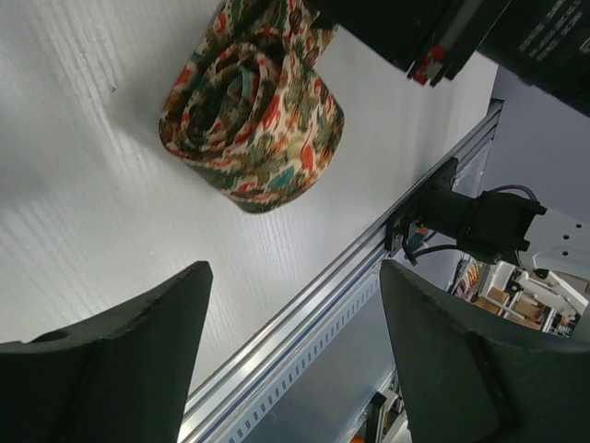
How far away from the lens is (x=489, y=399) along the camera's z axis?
0.217ft

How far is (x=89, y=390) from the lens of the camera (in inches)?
2.55

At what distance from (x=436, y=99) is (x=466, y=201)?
0.14 metres

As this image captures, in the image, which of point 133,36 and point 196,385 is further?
point 196,385

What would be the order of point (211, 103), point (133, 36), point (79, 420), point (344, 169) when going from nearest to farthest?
1. point (79, 420)
2. point (133, 36)
3. point (211, 103)
4. point (344, 169)

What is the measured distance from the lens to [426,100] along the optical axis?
16.64 inches

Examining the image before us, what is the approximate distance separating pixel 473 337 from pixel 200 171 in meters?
0.15

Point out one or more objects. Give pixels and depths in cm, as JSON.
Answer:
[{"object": "aluminium rail", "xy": [323, 309], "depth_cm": 42.5}, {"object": "necktie", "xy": [250, 114], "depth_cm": 17.1}]

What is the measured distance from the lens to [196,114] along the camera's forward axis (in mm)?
182

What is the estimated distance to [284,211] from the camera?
298 mm

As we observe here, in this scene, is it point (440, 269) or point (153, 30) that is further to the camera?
point (440, 269)

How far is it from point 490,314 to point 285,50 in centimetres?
14.9

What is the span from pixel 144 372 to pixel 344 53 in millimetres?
265

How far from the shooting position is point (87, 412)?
0.212 ft

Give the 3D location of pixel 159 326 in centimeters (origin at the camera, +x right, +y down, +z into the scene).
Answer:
(-3.7, 2.7, 9.7)

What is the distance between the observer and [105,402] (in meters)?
0.07

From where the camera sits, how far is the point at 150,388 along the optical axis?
0.298 feet

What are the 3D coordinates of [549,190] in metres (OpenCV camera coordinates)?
(0.489, -0.066, 0.693)
